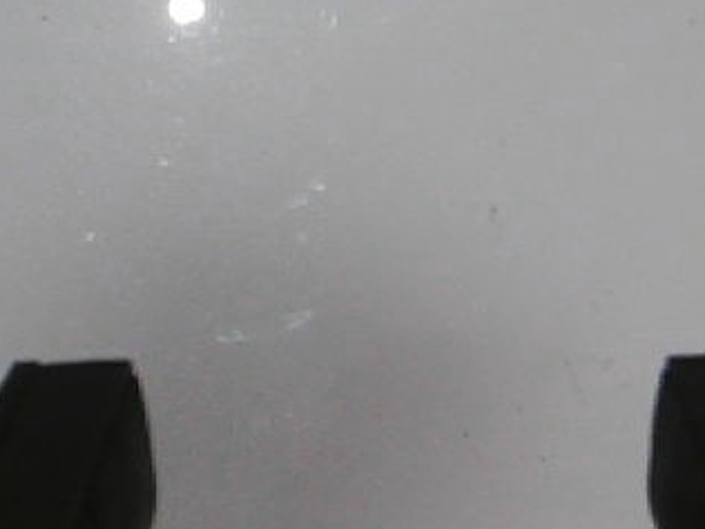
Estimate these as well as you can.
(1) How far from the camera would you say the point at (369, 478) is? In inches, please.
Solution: ~13.7 inches
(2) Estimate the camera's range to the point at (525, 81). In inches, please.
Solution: ~15.3 inches
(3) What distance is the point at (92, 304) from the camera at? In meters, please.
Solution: ~0.368 meters
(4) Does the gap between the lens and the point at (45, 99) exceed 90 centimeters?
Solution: no
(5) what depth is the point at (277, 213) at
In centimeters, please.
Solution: ~37.5 centimeters
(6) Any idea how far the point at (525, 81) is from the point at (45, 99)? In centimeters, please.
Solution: ~17.2 centimeters
